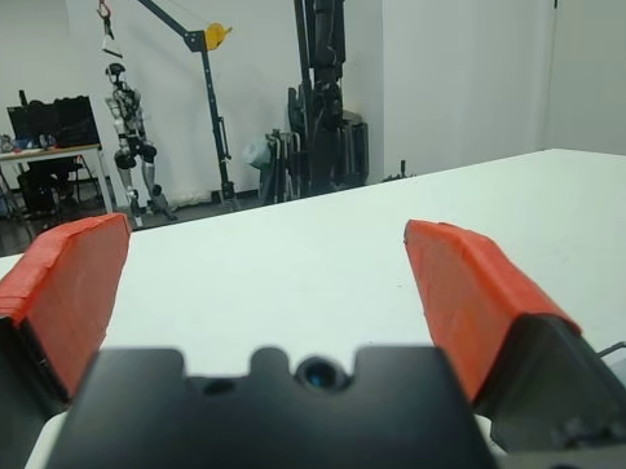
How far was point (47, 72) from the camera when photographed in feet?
9.731

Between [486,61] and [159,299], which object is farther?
[486,61]

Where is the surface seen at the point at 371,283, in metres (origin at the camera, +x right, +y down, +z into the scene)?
(0.058, 0.049, 0.394)

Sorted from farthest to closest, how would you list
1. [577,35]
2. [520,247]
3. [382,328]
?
[577,35]
[520,247]
[382,328]

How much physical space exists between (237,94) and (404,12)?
123.6 cm

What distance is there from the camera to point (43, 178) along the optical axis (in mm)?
2890

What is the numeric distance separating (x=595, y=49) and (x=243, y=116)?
2.251 m

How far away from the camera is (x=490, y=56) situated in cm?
275.0

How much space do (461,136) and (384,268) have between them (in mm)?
2695

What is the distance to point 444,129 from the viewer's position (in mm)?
2812

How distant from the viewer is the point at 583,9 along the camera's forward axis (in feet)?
8.317

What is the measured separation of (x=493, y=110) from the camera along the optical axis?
2.868m

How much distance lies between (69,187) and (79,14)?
124.4 centimetres

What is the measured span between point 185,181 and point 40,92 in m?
1.391

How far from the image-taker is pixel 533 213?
0.576 m

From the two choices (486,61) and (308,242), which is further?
(486,61)

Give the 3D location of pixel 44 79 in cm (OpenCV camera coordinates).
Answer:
(-213.8, -124.5, 297.1)

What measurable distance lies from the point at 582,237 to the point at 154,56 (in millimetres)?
2920

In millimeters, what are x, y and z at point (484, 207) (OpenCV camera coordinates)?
(254, -39, 619)

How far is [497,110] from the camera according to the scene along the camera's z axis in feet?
9.437

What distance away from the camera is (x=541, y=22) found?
2769 mm

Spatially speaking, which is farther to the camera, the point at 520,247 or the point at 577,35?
the point at 577,35

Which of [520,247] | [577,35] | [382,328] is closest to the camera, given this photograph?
[382,328]
